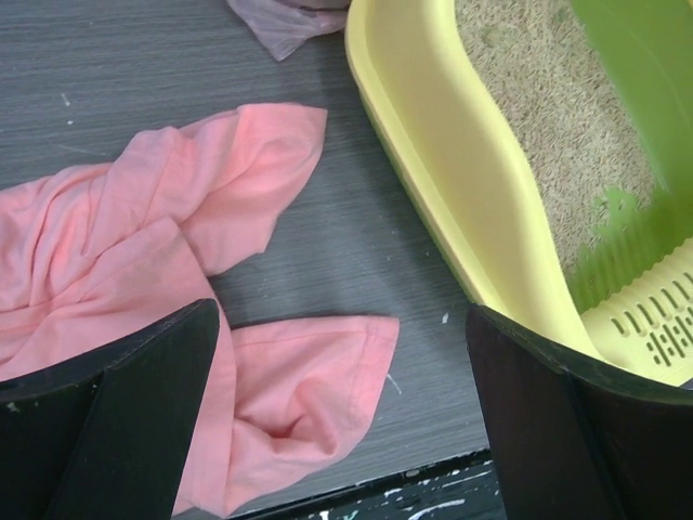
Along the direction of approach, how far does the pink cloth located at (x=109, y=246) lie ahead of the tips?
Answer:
9.6 cm.
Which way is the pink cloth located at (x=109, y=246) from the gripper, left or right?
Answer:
Left.
